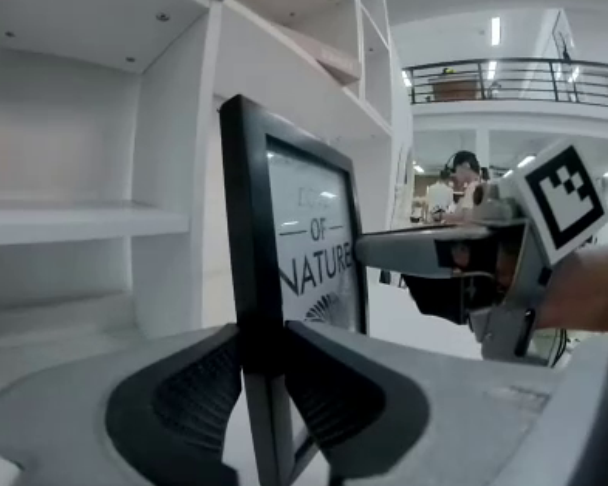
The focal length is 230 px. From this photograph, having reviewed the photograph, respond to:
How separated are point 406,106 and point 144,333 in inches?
104.00

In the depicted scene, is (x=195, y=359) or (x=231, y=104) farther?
(x=231, y=104)

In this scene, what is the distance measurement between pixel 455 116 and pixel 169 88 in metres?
4.769

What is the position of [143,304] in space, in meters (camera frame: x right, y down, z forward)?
(-0.261, 0.110, 0.331)

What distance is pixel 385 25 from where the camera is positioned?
0.660 metres

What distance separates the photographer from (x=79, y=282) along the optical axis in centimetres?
29.1

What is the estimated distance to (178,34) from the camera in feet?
0.632

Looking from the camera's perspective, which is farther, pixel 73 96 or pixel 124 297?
pixel 124 297

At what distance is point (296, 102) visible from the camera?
18.23 inches

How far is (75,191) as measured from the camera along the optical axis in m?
0.254

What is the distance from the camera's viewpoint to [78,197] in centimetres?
26.1

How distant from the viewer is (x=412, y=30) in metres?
3.555

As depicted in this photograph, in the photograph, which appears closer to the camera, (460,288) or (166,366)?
(166,366)

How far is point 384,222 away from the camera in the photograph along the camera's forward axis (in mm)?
837

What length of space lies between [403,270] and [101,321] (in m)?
0.478

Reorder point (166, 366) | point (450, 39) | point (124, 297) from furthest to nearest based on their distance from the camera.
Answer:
point (450, 39) → point (124, 297) → point (166, 366)

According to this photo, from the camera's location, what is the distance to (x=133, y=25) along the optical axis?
157 millimetres

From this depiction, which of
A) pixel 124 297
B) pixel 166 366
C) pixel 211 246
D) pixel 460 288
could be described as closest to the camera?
pixel 166 366

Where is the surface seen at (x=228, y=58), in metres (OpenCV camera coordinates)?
(-0.110, -0.286, 0.280)

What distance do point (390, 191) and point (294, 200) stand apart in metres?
0.782

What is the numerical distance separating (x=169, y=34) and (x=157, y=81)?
72 millimetres

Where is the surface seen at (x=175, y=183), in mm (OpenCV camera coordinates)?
(-137, -62, 220)
